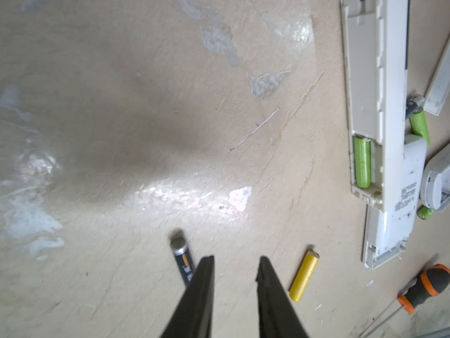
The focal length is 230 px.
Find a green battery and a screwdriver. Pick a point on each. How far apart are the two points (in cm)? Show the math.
Green battery: at (360, 143), depth ≈ 16.9 cm
Screwdriver: at (434, 279), depth ≈ 29.7 cm
Gap in the image plane ≈ 23.9 cm
Depth gap = 29.7 − 16.9 = 12.8 cm
Straight-line distance = √(gap in the image plane² + depth gap²) = √(23.9² + 12.8²) = 27.1 cm
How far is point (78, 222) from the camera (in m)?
0.114
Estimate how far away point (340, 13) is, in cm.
14.4
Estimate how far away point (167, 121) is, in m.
0.118
